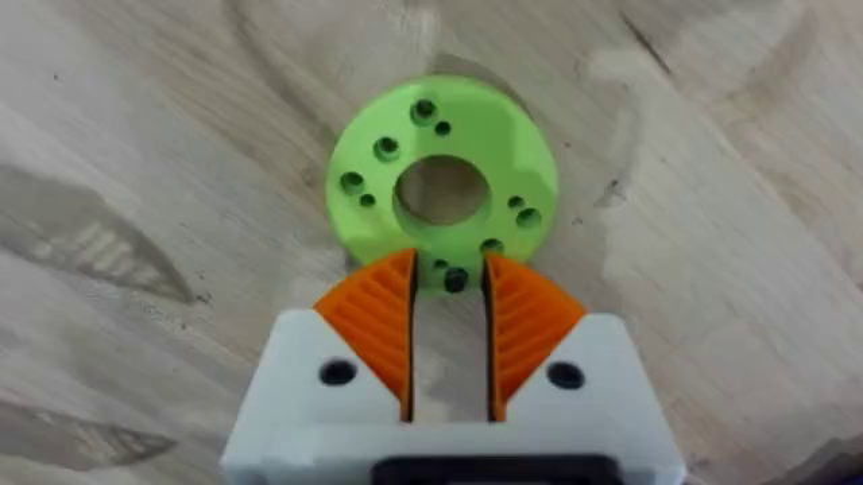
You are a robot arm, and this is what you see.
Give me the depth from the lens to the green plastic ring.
173 millimeters
